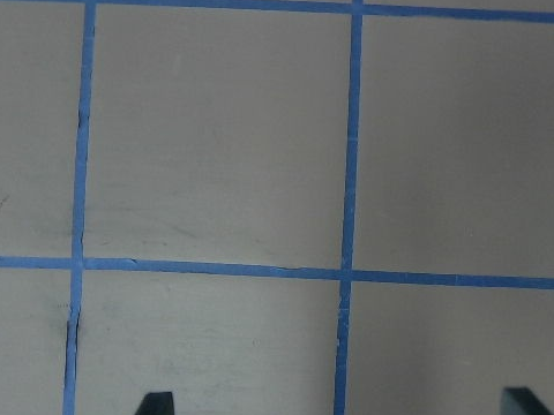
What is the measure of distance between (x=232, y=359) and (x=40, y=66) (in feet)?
1.03

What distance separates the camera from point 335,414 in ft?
1.55

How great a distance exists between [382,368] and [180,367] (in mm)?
180

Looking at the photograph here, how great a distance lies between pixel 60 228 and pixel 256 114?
0.668ft

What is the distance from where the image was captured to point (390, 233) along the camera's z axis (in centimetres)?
47.3

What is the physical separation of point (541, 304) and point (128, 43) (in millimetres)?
437

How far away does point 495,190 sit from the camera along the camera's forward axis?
0.47 m

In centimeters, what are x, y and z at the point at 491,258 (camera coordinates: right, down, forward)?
(19.0, 4.6, 46.9)

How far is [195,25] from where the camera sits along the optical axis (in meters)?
0.48

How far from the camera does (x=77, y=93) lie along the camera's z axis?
486 millimetres

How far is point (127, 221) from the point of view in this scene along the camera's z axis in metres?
0.48

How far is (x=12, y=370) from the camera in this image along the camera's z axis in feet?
1.59

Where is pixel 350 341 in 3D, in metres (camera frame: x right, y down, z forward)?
(0.065, 0.120, 0.473)

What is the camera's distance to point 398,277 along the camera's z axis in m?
0.47

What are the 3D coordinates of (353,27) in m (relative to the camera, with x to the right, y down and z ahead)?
(0.069, -0.162, 0.477)

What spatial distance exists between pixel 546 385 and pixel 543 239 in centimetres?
13.0

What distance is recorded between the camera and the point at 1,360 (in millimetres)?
485

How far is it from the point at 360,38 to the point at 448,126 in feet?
0.36
